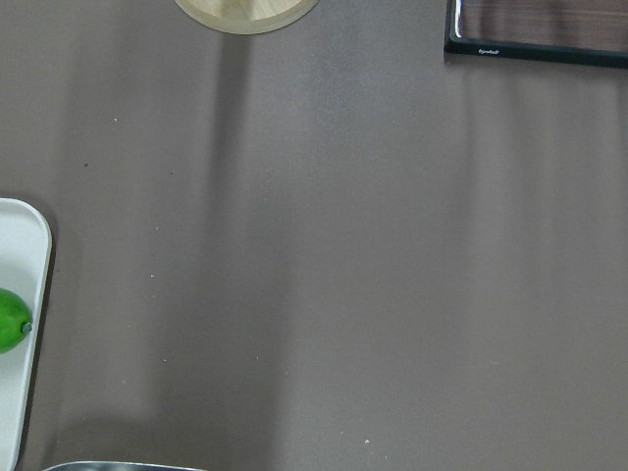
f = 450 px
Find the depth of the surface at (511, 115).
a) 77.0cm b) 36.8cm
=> b
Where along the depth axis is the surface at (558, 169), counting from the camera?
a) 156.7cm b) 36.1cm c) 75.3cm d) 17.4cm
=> b
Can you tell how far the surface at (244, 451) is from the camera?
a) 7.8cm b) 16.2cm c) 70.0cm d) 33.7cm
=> d
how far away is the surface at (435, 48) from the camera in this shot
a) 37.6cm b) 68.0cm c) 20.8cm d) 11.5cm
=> a
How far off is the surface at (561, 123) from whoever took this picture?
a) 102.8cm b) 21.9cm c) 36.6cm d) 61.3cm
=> c
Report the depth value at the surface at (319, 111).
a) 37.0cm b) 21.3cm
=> a
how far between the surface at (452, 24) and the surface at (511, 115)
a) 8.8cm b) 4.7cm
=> a
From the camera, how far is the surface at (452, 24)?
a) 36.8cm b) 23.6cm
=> a
